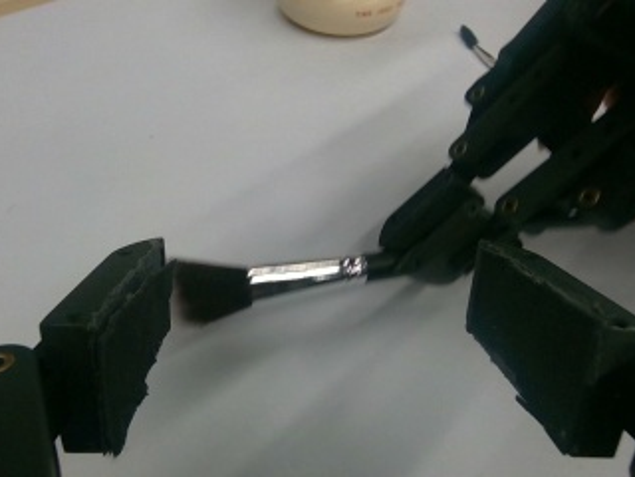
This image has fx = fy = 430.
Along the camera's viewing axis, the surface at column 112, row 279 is 7.7 cm out.
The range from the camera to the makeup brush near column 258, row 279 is 15.9 cm.
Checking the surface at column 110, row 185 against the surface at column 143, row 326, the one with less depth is the surface at column 143, row 326.
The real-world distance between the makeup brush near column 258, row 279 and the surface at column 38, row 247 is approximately 11.9 cm.
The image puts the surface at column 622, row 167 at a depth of 13.8 cm.
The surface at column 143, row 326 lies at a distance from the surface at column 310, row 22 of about 30.6 cm.
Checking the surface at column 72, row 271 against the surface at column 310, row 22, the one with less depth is the surface at column 72, row 271.
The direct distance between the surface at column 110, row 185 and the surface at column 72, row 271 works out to 5.6 cm.
